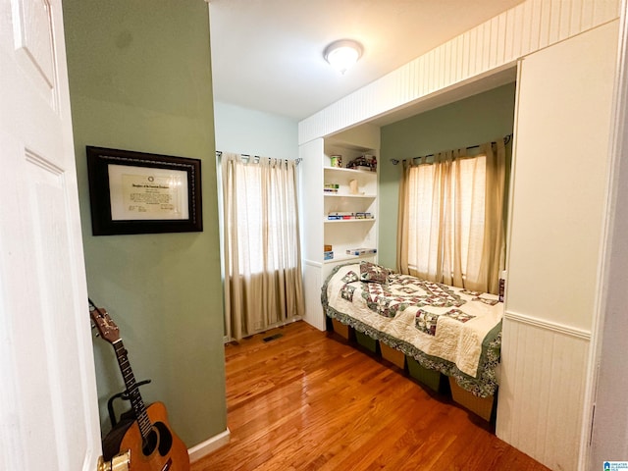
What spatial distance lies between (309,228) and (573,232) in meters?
2.31

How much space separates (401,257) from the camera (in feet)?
10.3

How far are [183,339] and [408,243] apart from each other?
8.54ft

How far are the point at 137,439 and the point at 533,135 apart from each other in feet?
8.03

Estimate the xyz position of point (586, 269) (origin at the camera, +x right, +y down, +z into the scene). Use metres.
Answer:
(1.36, 0.17, 1.24)

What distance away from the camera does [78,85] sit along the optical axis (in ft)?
3.43

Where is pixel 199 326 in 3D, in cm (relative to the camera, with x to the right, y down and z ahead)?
(-66, 52, 143)

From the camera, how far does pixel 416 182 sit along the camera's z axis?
3.00 meters

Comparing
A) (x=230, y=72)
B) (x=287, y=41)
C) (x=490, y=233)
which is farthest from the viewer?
(x=490, y=233)

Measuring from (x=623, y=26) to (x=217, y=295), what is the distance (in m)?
1.74

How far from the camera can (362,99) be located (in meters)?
2.28

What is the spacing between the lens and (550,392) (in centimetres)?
136

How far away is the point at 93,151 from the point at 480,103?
10.1 feet

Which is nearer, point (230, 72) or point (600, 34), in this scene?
point (600, 34)

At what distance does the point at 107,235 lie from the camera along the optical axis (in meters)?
1.14

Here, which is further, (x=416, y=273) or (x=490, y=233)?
(x=416, y=273)

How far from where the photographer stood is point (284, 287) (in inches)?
122

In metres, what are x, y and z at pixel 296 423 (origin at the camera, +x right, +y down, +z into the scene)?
(-0.12, 1.29, 1.70)

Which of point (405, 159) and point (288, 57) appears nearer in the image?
point (288, 57)

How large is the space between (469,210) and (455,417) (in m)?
1.84

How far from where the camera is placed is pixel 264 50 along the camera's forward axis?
5.72 ft

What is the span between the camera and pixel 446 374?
5.94ft

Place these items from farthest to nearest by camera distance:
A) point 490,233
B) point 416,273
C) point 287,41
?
point 416,273 → point 490,233 → point 287,41
